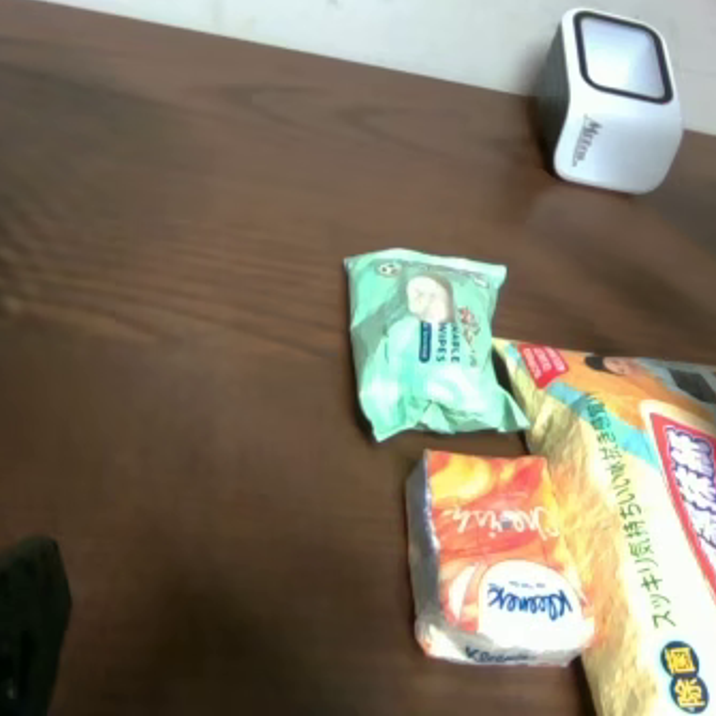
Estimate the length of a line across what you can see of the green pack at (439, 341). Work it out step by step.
Physical span ≈ 6.2 cm
Edges: (353, 351), (491, 336)
Span in pixels = √((491 - 353)² + (351 - 336)²) = 139 px
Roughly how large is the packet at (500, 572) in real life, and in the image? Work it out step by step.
Physical span ≈ 7.1 cm
Edges: (494, 460), (506, 663)
Span in pixels = √((506 - 494)² + (663 - 460)²) = 203 px
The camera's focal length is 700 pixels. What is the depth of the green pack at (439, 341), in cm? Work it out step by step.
Distance from the camera = focal length × physical span / span in pixels = 700 × 6.2 / 139 = 31.2 cm
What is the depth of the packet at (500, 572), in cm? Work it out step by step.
Distance from the camera = focal length × physical span / span in pixels = 700 × 7.1 / 203 = 24.5 cm
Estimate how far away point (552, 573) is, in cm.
23.6
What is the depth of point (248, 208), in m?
0.391
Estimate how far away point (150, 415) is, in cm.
27.6
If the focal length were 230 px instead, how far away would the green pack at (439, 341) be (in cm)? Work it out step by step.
Distance from the camera = focal length × physical span / span in pixels = 230 × 6.2 / 139 = 10.3 cm
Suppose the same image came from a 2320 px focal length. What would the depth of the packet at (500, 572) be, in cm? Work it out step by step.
Distance from the camera = focal length × physical span / span in pixels = 2320 × 7.1 / 203 = 81.1 cm
